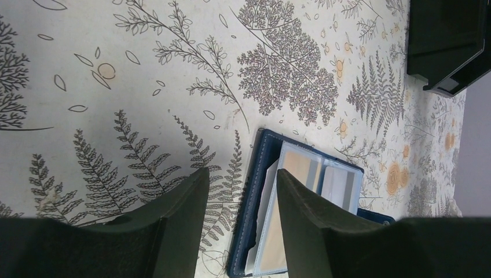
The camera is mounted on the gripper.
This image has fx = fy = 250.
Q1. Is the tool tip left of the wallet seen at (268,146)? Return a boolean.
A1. true

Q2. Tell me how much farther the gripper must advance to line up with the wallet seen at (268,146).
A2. about 0.032 m

